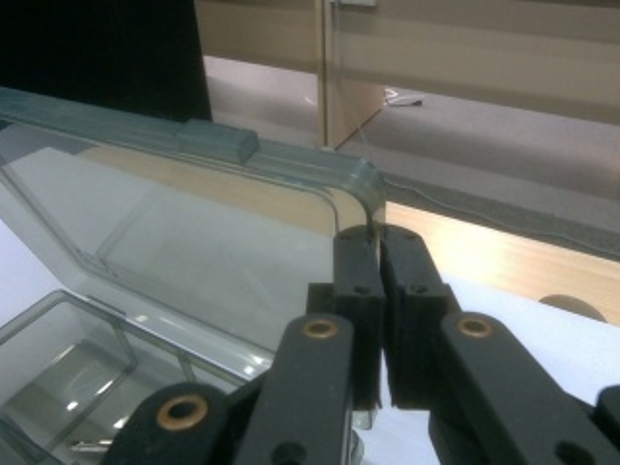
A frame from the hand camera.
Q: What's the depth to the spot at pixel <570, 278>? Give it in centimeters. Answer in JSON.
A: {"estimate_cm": 31.7}
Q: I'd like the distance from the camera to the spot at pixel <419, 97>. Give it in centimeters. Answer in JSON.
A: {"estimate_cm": 215.0}
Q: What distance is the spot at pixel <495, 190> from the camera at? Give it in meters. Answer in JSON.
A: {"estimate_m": 1.485}
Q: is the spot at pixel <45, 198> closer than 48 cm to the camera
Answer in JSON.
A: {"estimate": true}
